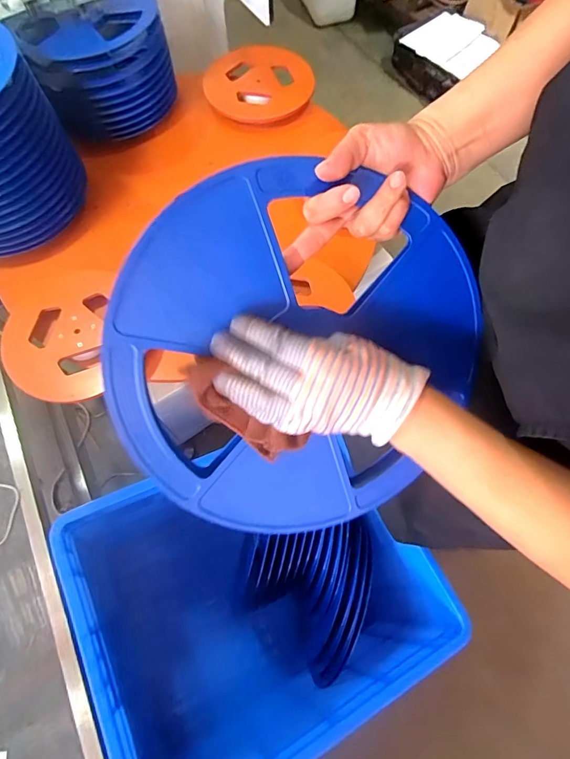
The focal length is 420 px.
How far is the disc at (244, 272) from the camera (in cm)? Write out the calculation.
Endpoints: (102, 345), (479, 345)
True size ≈ 32.4 cm
Size in pixels = 479 - 102 = 377 px
Distance from the camera = focal length · true size / size in pixels = 420 · 32.4 / 377 = 36.1 cm
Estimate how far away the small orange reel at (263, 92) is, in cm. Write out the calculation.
Endpoints: (202, 86), (315, 86)
True size ≈ 28.3 cm
Size in pixels = 315 - 202 = 113 px
Distance from the camera = focal length · true size / size in pixels = 420 · 28.3 / 113 = 105.2 cm
